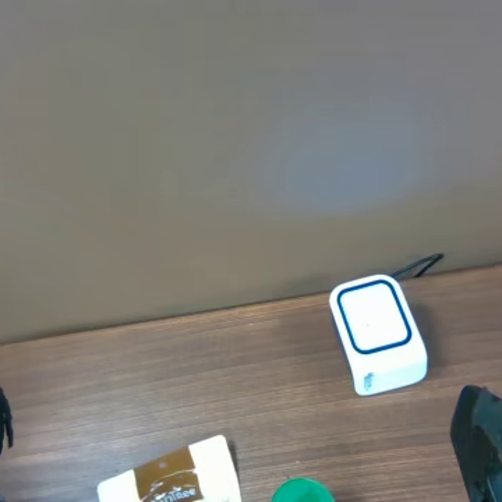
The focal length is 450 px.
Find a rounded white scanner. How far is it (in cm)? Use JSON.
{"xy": [384, 346], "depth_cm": 53.1}
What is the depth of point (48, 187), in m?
0.539
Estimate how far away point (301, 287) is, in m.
0.697
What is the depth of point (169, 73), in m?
0.444
